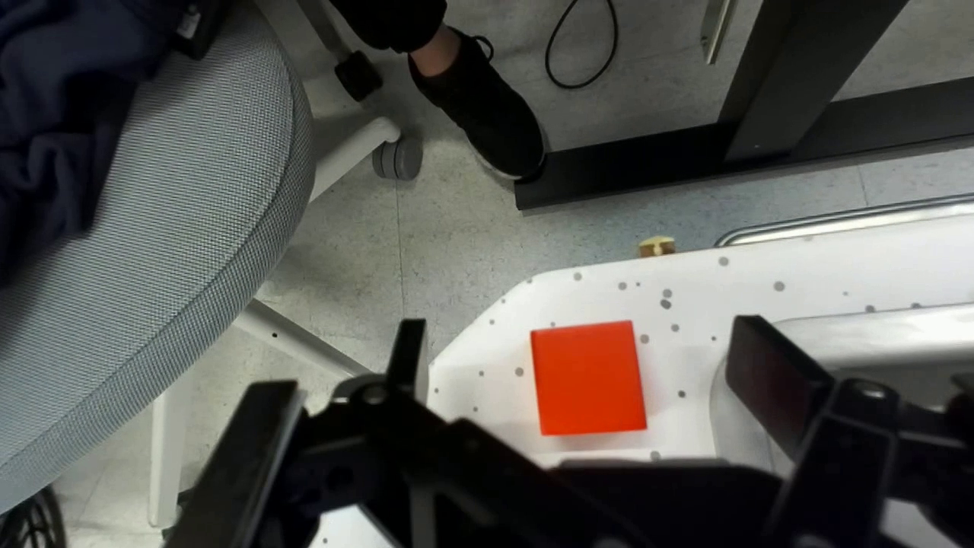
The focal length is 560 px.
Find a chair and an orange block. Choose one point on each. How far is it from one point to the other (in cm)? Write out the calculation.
Chair: pixel (190, 228), depth ≈ 35.7 cm
Orange block: pixel (588, 378), depth ≈ 16.1 cm
Offset across the image ≈ 22.6 cm
Depth offset = 35.7 − 16.1 = 19.6 cm
Total distance = √(offset across the image² + depth offset²) = √(22.6² + 19.6²) = 29.9 cm
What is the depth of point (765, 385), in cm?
14.2
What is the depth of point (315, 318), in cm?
83.4
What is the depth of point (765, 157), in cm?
66.7
